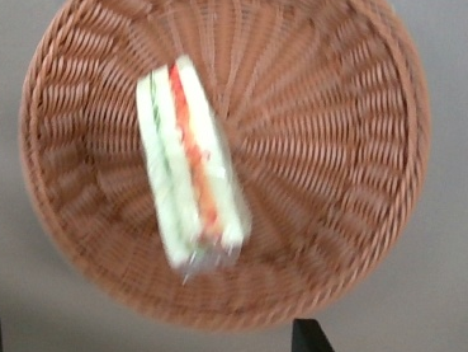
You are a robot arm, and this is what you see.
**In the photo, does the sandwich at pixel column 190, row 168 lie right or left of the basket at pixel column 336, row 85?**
Left.

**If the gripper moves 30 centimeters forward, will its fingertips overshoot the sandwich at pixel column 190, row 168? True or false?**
True.

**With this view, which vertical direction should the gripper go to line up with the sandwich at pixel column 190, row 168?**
Up.

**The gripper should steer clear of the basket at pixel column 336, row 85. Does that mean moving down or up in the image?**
Down.

